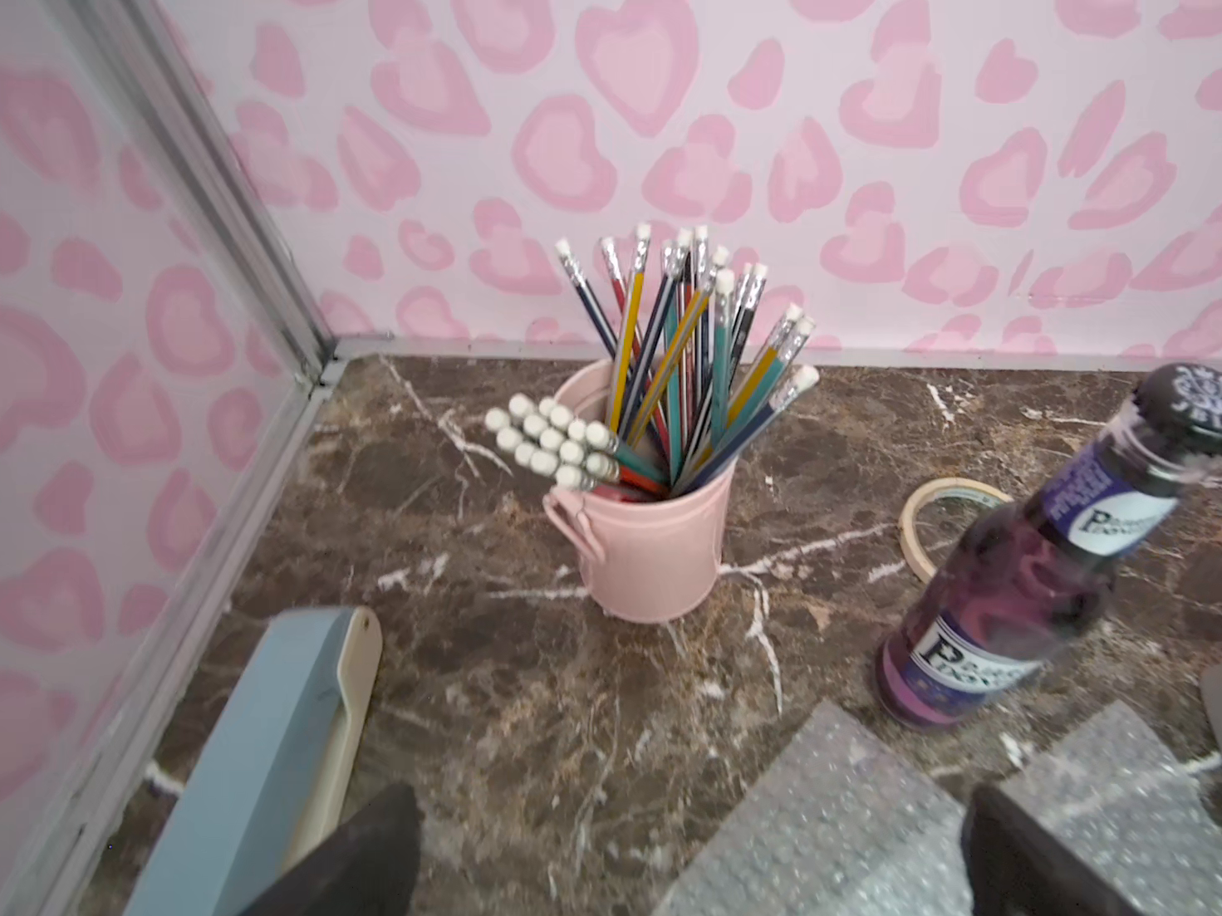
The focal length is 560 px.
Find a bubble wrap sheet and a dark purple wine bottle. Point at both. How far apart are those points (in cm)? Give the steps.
Bubble wrap sheet: pixel (820, 898), depth: about 25.8 cm
Dark purple wine bottle: pixel (1019, 590), depth: about 19.4 cm
Gap in the image plane: about 15.4 cm
Depth gap = 25.8 - 19.4 = 6.4 cm
Straight-line distance = sqrt(gap in the image plane^2 + depth gap^2) = sqrt(15.4^2 + 6.4^2) = 16.7 cm
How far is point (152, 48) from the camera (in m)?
0.324
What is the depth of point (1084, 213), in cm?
41.3
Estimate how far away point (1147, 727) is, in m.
0.299
